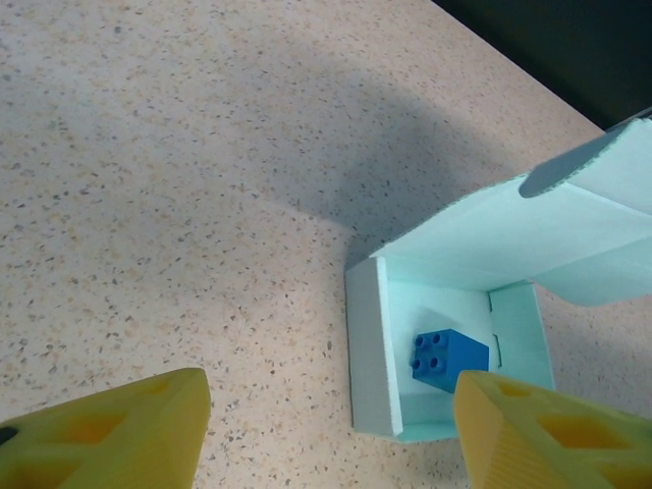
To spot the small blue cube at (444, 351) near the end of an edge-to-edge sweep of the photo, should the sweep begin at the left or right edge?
Left.
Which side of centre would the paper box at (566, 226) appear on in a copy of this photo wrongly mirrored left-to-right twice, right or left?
Right.
